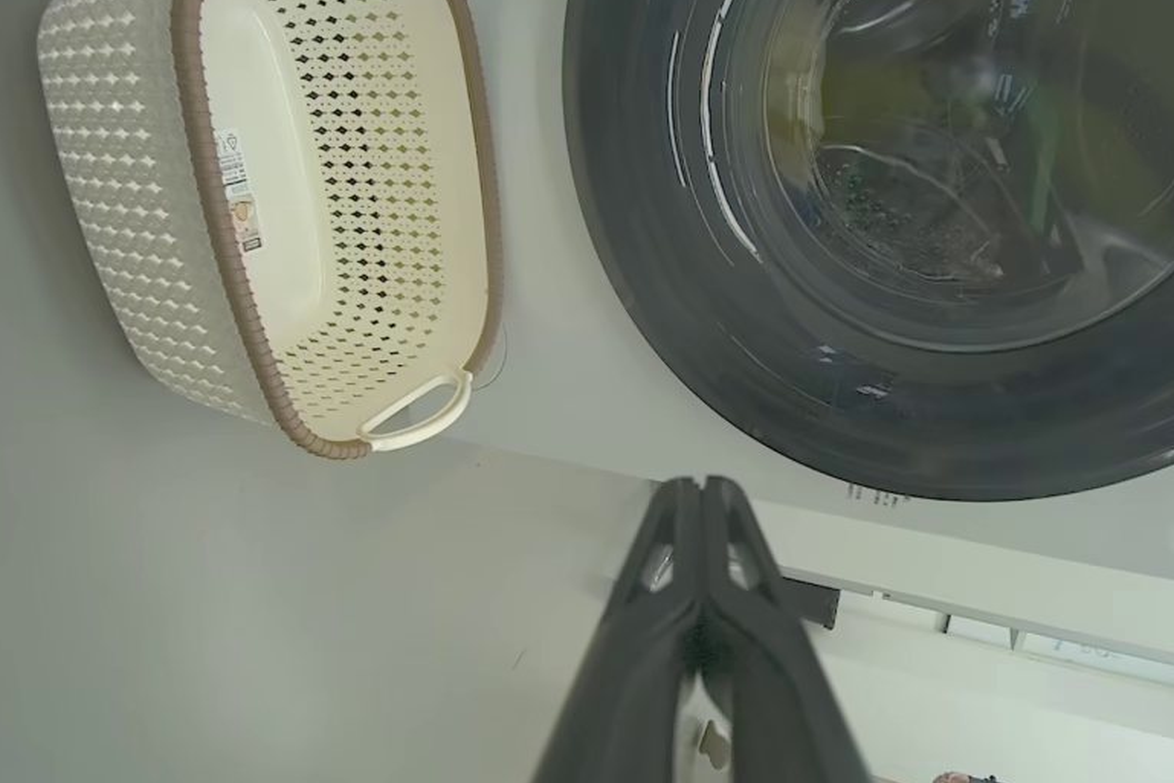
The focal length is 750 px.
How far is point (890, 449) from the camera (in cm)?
48.4
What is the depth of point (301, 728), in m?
0.655
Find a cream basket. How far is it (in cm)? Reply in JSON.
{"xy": [260, 54], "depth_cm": 47.6}
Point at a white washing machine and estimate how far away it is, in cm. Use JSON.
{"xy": [1087, 191], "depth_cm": 44.1}
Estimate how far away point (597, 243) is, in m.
0.483
